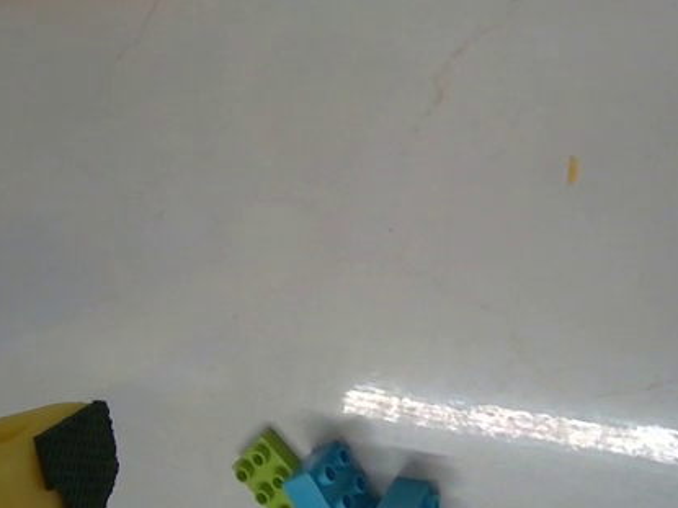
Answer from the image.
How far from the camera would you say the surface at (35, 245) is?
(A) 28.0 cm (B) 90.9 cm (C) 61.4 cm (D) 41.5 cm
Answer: (D)
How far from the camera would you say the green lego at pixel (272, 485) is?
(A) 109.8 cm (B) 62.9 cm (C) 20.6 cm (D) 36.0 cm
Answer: (D)
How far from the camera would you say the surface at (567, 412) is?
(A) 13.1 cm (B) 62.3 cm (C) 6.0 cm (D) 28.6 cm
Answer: (D)
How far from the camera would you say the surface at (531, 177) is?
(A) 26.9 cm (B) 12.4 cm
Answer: (A)
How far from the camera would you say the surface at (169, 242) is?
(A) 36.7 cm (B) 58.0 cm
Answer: (A)
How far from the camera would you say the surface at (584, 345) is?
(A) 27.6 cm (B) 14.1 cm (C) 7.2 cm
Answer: (A)
